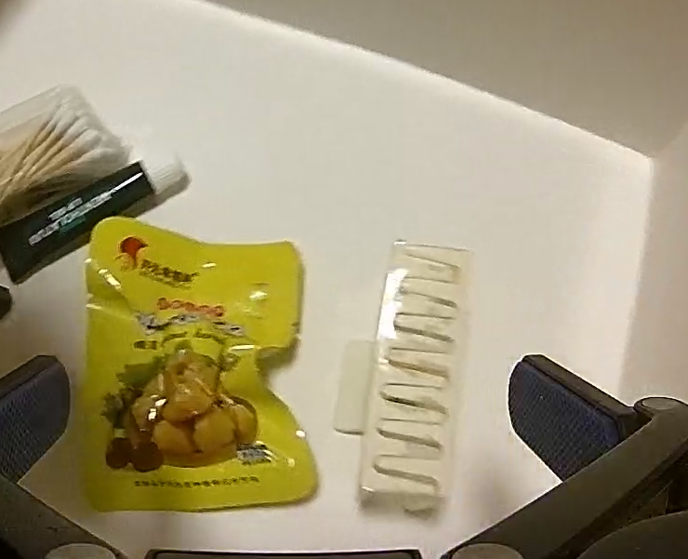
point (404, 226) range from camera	10.8 inches
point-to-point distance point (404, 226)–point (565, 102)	3.6 inches
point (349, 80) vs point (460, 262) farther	Point (349, 80)
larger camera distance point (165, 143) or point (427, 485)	Point (165, 143)
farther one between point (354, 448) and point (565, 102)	Point (565, 102)
